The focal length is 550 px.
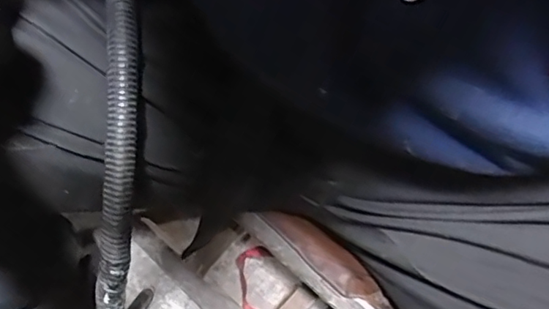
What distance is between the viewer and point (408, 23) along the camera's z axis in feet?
0.798

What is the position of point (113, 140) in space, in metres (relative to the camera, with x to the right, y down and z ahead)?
(-0.101, -0.010, 0.334)

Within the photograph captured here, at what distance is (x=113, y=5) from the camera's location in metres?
0.348

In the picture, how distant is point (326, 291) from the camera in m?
0.490

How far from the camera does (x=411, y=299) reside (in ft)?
1.411

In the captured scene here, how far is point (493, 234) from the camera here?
14.73 inches

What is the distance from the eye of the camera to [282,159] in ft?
1.298

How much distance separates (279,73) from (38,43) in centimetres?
15.9

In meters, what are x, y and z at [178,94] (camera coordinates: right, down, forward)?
(-0.065, -0.040, 0.365)

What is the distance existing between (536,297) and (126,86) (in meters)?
0.274

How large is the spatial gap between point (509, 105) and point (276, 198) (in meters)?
0.206

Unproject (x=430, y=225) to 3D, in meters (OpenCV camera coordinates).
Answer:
(0.098, 0.048, 0.391)

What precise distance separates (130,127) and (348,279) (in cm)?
23.7

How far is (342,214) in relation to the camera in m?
0.420

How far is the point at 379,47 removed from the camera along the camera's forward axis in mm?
254

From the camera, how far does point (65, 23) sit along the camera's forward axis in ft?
1.135
